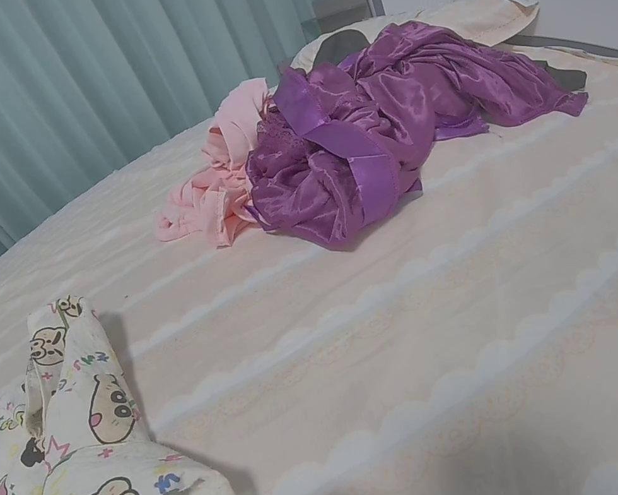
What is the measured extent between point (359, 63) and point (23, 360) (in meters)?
0.53

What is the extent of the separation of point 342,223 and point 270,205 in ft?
0.24

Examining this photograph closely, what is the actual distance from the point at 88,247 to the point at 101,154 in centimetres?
96.3

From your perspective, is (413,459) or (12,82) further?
(12,82)

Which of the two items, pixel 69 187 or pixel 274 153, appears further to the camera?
pixel 69 187

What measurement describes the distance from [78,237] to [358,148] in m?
0.55

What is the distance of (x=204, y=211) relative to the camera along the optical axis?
1.004 feet

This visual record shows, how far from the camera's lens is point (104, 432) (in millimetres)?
142

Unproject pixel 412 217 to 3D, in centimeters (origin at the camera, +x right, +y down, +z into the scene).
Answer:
(8.1, -2.5, 26.1)

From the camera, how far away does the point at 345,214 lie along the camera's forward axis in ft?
0.78

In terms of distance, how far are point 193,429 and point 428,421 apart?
0.416 ft

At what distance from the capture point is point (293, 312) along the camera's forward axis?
0.21 metres

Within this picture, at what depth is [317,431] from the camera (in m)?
0.14

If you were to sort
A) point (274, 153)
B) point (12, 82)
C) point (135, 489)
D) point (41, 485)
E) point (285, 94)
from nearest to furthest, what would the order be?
point (135, 489) → point (41, 485) → point (274, 153) → point (285, 94) → point (12, 82)

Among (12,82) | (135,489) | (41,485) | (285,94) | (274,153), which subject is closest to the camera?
(135,489)

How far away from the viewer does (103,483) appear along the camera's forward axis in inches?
4.21

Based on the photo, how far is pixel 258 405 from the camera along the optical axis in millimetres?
161

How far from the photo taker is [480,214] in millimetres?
243

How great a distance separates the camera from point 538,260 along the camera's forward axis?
0.19 m

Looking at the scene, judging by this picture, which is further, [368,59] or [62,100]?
[62,100]

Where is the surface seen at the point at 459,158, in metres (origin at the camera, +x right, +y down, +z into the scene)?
(0.150, -0.094, 0.325)

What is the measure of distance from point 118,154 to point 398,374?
4.711 feet

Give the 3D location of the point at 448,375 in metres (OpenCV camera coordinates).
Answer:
(0.071, 0.059, 0.148)
